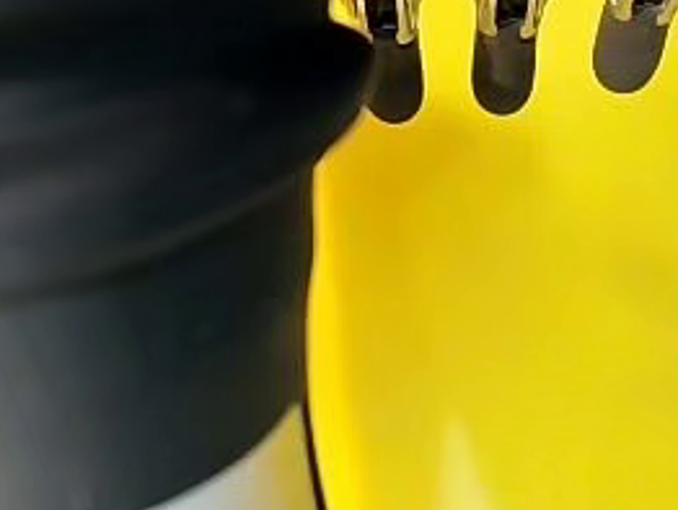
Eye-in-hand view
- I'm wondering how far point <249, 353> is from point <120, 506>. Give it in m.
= 0.015
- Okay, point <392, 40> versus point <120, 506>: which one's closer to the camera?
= point <120, 506>
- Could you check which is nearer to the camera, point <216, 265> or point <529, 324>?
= point <216, 265>
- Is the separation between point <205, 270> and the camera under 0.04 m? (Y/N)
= N
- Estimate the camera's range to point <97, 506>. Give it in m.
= 0.069
